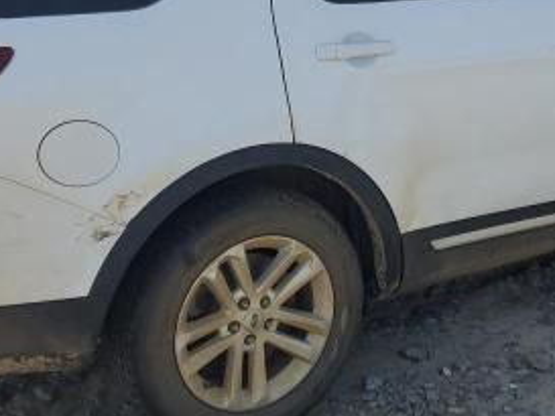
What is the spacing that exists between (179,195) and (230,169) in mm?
165

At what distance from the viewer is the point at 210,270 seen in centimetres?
314

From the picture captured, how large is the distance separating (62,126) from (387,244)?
115cm

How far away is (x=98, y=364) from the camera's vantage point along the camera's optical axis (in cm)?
349

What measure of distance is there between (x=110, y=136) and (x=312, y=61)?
0.64 meters

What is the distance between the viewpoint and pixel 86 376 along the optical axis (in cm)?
378

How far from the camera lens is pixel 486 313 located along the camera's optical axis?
4.20 metres

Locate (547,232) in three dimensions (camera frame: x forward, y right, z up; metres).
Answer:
(3.83, 0.96, -0.09)

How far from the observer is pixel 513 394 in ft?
11.8

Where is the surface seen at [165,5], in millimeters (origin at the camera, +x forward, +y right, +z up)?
(2957, -305, 555)

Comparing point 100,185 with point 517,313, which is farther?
point 517,313

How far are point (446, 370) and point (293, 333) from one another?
68 centimetres

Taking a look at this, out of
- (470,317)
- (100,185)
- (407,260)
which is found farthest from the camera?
(470,317)

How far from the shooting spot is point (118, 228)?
2.95 meters

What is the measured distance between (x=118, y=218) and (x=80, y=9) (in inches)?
22.2

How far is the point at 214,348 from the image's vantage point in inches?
127

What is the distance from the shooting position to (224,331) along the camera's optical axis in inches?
128

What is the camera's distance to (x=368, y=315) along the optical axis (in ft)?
13.9

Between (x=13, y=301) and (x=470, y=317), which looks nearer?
(x=13, y=301)

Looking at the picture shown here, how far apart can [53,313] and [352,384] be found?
3.84 feet

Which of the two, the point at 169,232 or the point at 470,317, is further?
the point at 470,317

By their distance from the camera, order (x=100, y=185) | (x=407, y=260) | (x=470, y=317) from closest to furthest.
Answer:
(x=100, y=185) → (x=407, y=260) → (x=470, y=317)

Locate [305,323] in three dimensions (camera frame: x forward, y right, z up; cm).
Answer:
(336, 9, -35)
